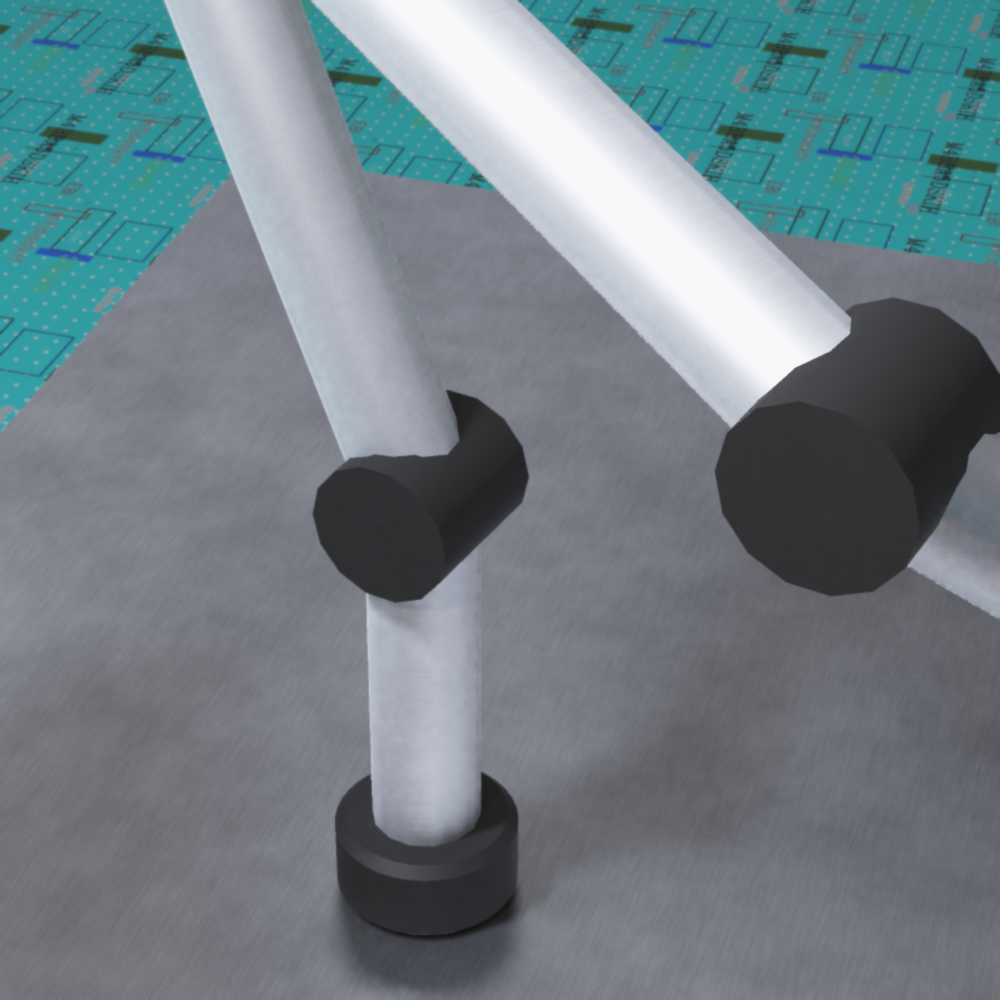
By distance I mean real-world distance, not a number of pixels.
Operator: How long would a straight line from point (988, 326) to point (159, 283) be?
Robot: Roughly 444 millimetres.
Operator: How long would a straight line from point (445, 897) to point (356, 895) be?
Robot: Roughly 37 millimetres.
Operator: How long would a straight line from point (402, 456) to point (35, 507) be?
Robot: Roughly 390 millimetres.
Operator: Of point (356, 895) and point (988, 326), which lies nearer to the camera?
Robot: Point (356, 895).
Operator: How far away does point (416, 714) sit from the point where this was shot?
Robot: Roughly 949 millimetres.
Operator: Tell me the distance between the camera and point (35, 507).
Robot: Roughly 1235 millimetres.
